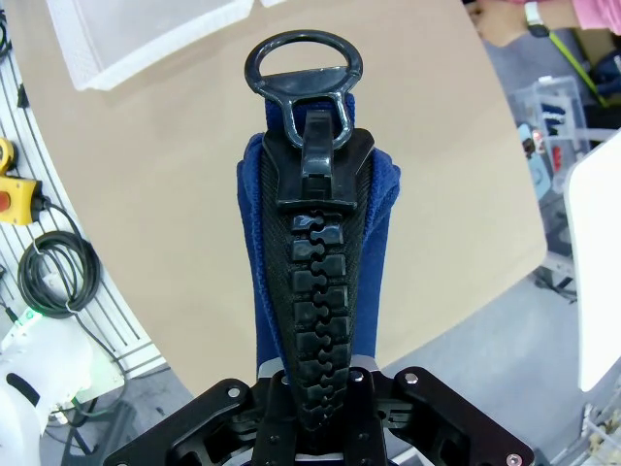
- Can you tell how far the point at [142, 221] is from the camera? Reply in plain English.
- That's 390 mm.
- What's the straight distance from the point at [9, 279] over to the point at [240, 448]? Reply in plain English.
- Somewhere around 661 mm.
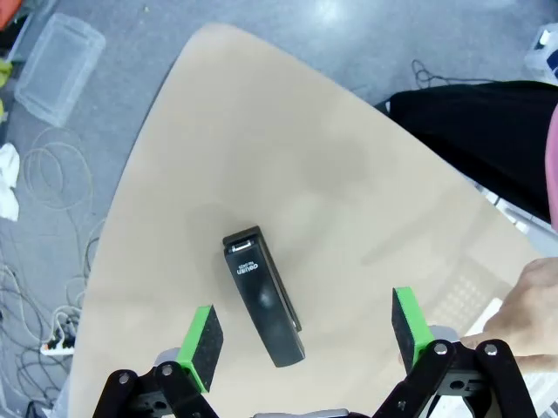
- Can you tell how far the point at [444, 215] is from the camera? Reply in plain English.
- That's 277 mm.
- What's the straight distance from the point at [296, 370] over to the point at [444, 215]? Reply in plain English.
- Somewhere around 228 mm.
